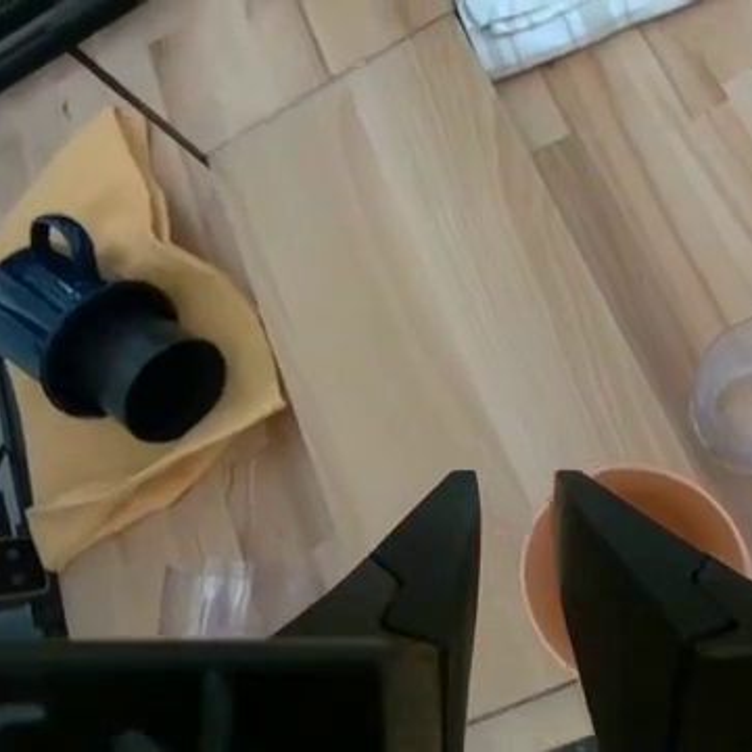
A puck slides from the navy mug horizontally toward the left border of the image. Will it go over the image's central vertical line?
Options: no | yes
no
To lose sight of the navy mug as quickly as possible by panning, which way should the camera go, left or right?
Options: right | left
right
